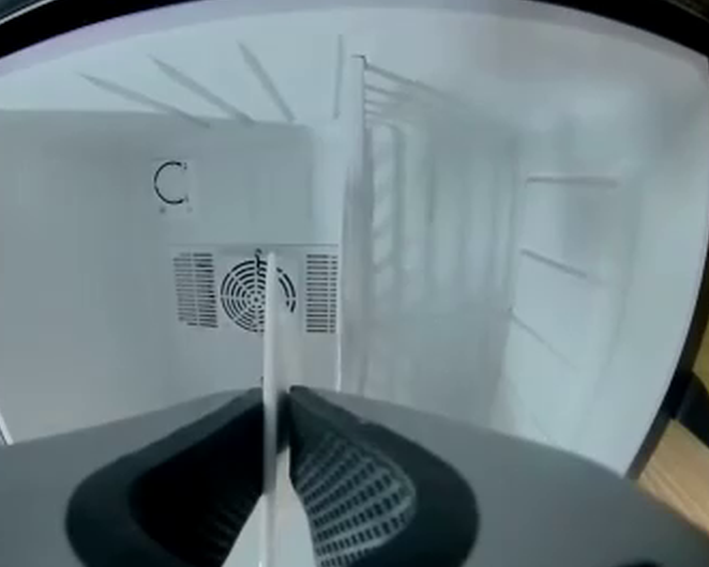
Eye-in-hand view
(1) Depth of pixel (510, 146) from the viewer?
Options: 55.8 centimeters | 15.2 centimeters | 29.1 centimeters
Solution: 29.1 centimeters
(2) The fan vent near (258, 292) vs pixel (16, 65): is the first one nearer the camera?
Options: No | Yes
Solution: No
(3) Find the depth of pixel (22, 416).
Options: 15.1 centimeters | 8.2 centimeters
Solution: 15.1 centimeters
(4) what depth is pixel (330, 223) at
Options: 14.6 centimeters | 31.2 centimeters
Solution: 31.2 centimeters
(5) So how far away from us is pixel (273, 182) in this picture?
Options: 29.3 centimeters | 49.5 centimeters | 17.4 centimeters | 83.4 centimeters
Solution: 29.3 centimeters
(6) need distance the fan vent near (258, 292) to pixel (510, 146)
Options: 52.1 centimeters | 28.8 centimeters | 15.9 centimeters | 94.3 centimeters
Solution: 28.8 centimeters
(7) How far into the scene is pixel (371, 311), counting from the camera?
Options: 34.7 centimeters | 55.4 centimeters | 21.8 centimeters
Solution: 34.7 centimeters
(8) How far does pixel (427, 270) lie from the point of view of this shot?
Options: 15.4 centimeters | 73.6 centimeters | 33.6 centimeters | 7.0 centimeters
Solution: 33.6 centimeters
